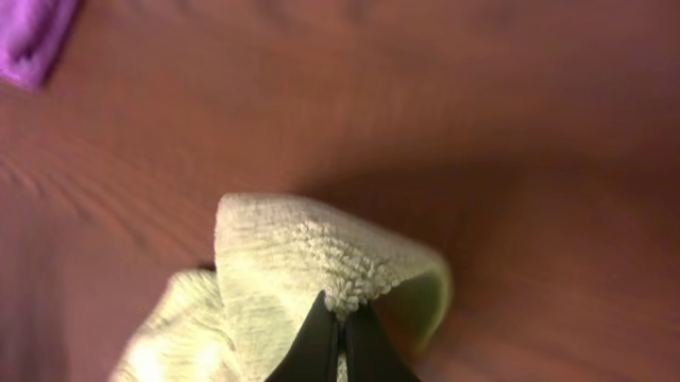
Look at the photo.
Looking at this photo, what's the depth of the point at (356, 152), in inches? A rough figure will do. 10 inches
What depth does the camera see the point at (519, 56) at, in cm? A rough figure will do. 22 centimetres
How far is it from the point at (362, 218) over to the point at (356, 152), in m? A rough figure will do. 0.05 metres
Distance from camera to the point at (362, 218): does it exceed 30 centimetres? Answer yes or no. no
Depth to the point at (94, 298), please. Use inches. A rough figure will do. 12 inches
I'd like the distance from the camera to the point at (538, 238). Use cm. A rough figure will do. 20 centimetres
